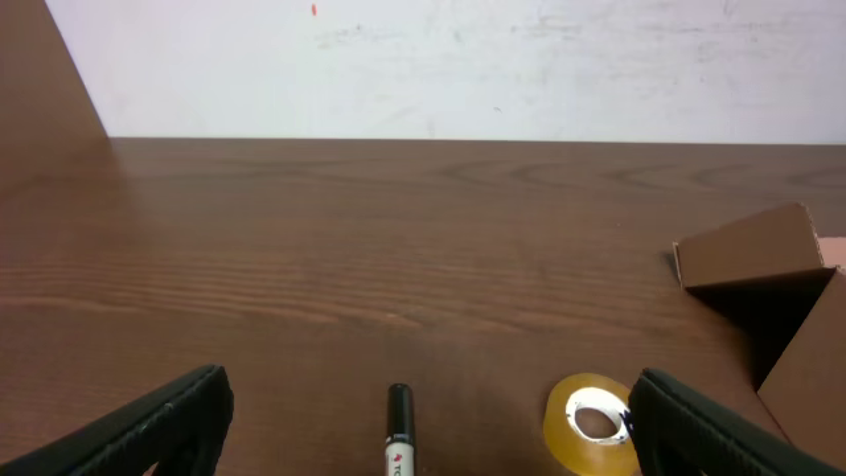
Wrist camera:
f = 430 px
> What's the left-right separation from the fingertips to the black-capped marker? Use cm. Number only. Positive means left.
1.4
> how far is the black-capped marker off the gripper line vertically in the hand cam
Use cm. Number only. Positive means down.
12.5
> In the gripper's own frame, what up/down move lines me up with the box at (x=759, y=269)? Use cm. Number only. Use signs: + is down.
5.8
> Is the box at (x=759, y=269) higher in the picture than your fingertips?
yes
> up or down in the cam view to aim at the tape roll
down
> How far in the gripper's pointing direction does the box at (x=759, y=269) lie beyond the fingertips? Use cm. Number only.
15.5
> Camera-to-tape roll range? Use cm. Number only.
22.3
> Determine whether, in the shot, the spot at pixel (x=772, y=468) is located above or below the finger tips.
below
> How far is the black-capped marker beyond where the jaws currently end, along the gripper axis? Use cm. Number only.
11.3
